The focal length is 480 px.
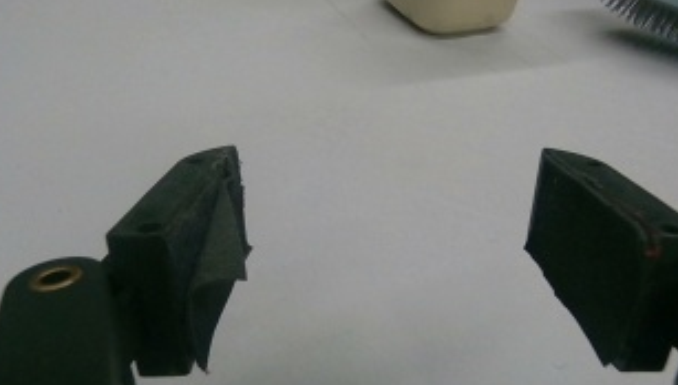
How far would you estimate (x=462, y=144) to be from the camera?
23.7 centimetres

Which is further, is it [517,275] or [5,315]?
[517,275]

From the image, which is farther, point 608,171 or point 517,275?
point 517,275

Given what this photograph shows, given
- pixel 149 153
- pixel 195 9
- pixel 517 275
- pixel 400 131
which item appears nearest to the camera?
pixel 517 275

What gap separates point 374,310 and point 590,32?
319 mm

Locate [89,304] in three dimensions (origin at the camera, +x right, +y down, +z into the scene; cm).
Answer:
(-3.5, 1.6, 6.8)

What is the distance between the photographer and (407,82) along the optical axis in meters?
0.277

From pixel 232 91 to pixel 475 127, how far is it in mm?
127

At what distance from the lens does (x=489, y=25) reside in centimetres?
33.2

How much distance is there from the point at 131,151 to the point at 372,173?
0.104 meters

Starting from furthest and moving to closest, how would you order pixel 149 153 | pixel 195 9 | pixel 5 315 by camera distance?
1. pixel 195 9
2. pixel 149 153
3. pixel 5 315

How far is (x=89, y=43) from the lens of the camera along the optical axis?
275 mm

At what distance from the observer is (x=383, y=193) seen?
0.670 ft

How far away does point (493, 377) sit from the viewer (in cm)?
14.6

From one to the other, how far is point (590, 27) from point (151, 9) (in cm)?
32.1

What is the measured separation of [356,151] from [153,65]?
125 millimetres

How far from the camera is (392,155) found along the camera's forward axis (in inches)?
8.82

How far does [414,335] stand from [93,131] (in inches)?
6.45

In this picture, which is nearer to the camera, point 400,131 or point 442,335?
point 442,335

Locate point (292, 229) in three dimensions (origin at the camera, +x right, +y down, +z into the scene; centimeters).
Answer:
(-1.7, 1.4, 18.5)

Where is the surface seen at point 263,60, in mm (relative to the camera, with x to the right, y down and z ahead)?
(-42, -75, 279)

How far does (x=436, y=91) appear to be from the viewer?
27.2 centimetres

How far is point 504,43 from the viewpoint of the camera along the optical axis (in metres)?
0.332
